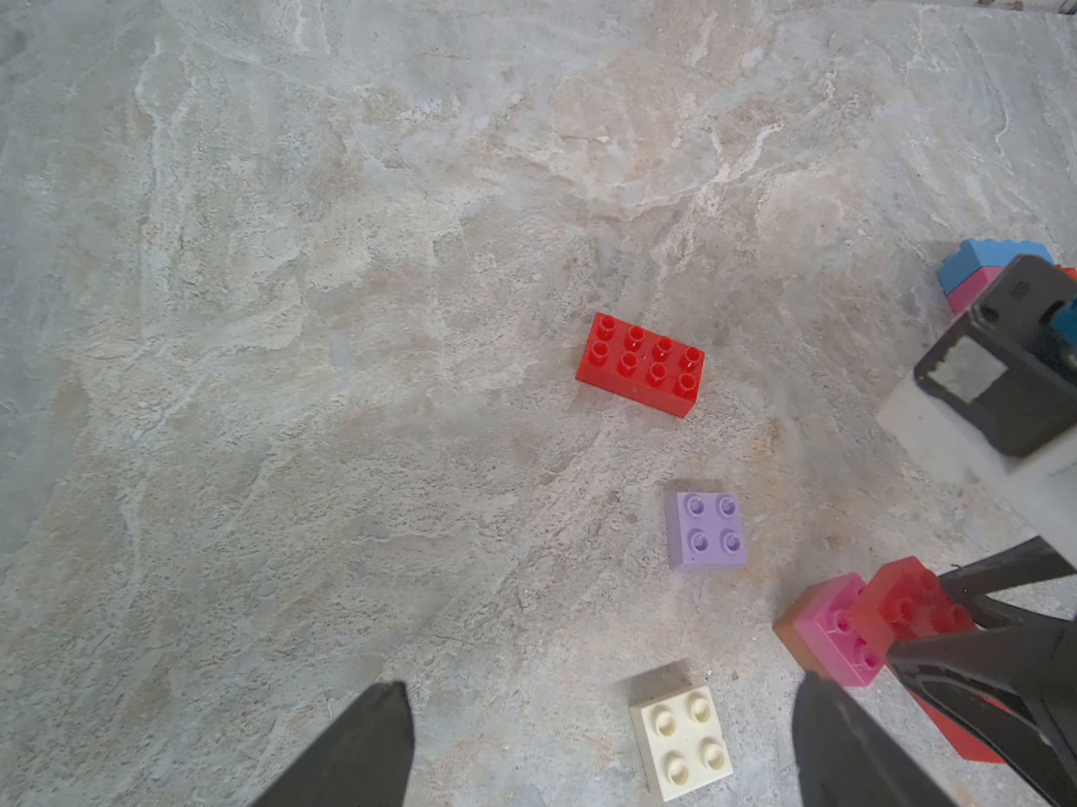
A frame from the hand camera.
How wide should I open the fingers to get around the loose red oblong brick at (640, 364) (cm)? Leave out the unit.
3.5
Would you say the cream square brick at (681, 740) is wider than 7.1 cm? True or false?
False.
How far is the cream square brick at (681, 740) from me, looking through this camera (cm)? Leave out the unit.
22.4
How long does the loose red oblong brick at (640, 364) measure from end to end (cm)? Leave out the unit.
6.1
